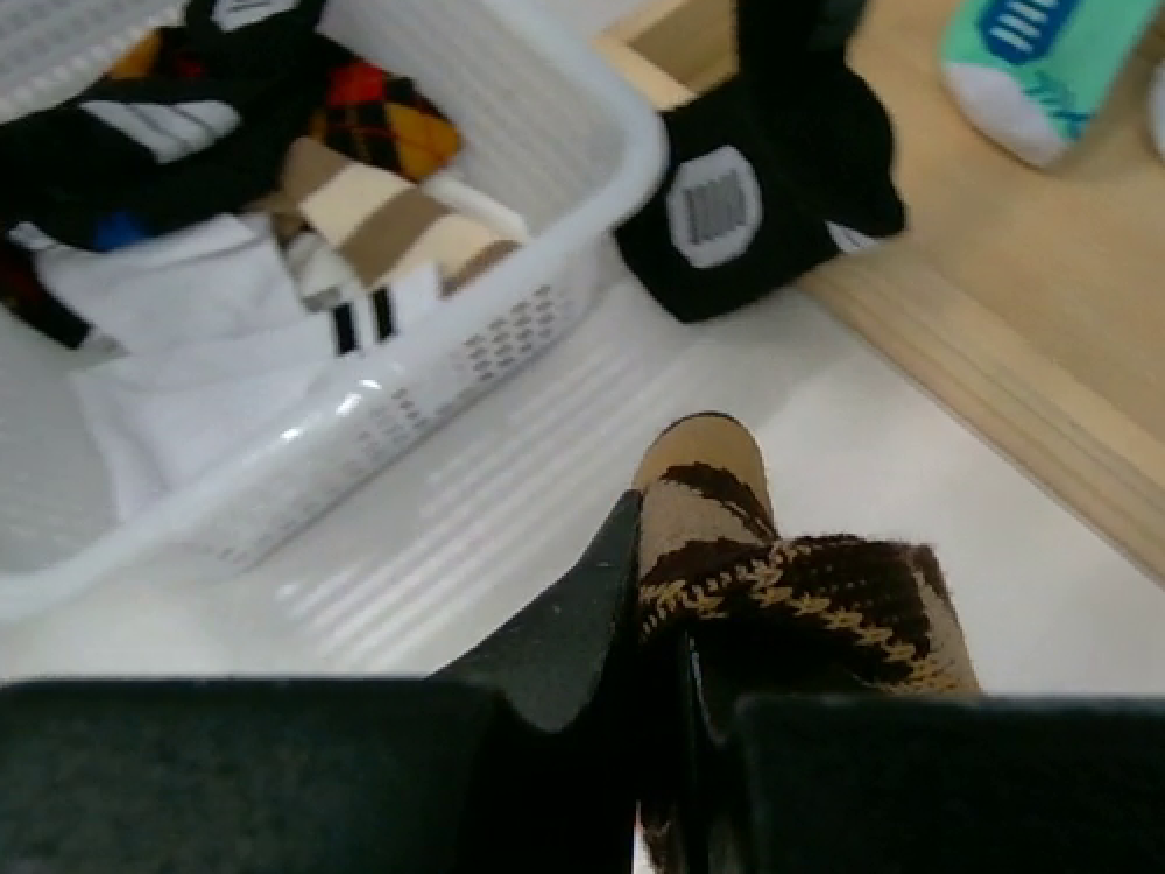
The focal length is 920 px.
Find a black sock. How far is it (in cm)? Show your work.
Position in the image: (730, 229)
Endpoints: (709, 91), (797, 276)
Size in pixels = sqrt((797 - 709)**2 + (276 - 91)**2) = 205 px
Physical size ~ 8.2 cm
Distance from the camera = focal length * physical size / size in pixels = 920 * 8.2 / 205 = 36.8 cm
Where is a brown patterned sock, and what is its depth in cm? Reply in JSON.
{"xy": [863, 607], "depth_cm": 8.0}
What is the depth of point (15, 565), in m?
0.260
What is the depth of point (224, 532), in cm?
31.0
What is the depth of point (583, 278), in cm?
35.9
